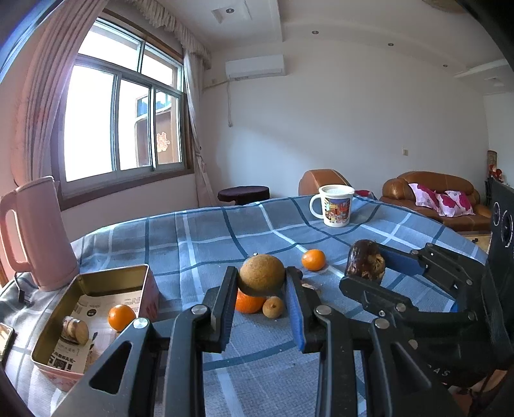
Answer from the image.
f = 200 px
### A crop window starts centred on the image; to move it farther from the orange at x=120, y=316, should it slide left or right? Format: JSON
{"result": "right"}

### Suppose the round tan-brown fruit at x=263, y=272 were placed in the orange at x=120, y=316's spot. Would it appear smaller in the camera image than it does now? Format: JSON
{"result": "yes"}

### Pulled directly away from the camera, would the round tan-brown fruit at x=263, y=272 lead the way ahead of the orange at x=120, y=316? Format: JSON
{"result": "no"}

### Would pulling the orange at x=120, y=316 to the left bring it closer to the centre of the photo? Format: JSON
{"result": "no"}

